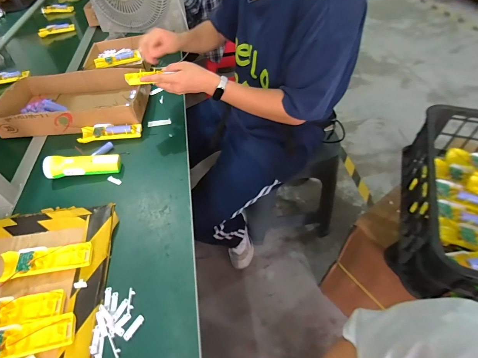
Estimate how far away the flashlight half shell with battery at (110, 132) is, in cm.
72.7
